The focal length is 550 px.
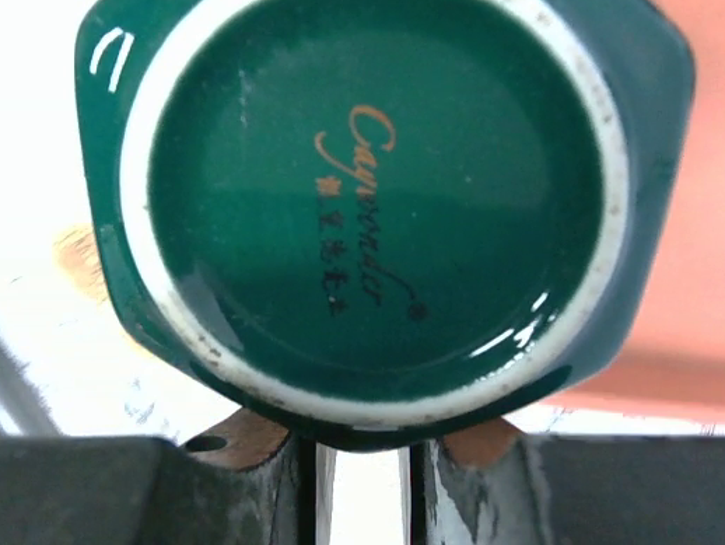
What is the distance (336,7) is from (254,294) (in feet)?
0.13

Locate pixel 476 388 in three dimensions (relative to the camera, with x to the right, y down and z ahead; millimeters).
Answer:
(16, 16, 77)

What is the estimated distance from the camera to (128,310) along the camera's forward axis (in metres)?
0.08

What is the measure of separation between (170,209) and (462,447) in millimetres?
50

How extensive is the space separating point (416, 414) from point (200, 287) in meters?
0.04

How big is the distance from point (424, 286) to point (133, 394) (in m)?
0.21

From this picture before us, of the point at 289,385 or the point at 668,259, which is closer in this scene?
the point at 289,385

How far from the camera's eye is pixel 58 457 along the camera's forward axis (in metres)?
0.03

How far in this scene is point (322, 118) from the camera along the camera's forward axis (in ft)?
0.23

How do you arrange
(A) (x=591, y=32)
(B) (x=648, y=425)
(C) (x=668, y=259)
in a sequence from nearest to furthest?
(A) (x=591, y=32) < (C) (x=668, y=259) < (B) (x=648, y=425)

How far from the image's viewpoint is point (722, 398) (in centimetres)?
17.8

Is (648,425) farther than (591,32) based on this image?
Yes

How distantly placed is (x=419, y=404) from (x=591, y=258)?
0.03m

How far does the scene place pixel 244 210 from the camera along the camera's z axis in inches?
2.95

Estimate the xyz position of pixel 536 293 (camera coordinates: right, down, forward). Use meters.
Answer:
(0.024, 0.003, 0.075)

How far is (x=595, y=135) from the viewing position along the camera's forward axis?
0.221 feet

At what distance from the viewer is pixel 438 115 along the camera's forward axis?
69 millimetres

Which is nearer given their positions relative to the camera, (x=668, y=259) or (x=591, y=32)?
(x=591, y=32)

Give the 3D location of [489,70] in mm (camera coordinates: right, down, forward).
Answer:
(16, -25, 67)

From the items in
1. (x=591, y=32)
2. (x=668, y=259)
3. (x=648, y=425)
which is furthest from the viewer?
(x=648, y=425)

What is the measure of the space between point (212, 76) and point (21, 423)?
0.858 ft

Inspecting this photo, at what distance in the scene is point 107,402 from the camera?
0.832 feet

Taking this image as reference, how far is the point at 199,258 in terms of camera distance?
0.252ft
